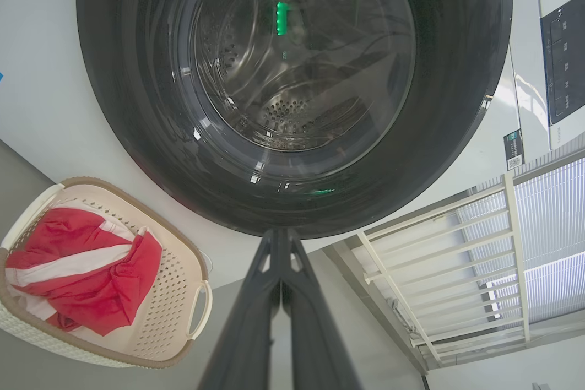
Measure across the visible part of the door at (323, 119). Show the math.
Physical size ≈ 49.1 cm
Edge pixels: (107, 119), (481, 119)
Size in pixels = 481 - 107 = 374 px
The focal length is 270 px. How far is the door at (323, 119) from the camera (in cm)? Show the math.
Depth = focal length · physical size / size in pixels = 270 · 49.1 / 374 = 35.4 cm
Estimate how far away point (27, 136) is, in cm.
41.9
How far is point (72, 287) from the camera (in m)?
0.348
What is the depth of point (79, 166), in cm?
44.3
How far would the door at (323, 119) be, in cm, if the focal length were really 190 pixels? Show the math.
Depth = focal length · physical size / size in pixels = 190 · 49.1 / 374 = 24.9 cm
